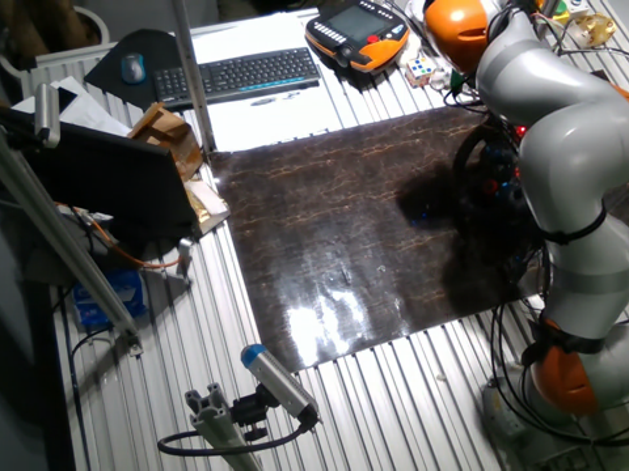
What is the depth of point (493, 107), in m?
1.004
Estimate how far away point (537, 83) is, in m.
0.937
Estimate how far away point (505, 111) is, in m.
0.981
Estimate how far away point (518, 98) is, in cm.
95.4
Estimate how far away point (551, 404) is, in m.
0.975
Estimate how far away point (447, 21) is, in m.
1.075
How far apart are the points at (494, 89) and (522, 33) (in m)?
0.115
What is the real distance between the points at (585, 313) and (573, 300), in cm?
2.6
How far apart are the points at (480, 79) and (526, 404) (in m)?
0.627
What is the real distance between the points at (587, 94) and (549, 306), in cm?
34.0
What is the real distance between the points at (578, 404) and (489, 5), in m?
0.716
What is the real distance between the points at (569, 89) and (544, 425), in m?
0.639
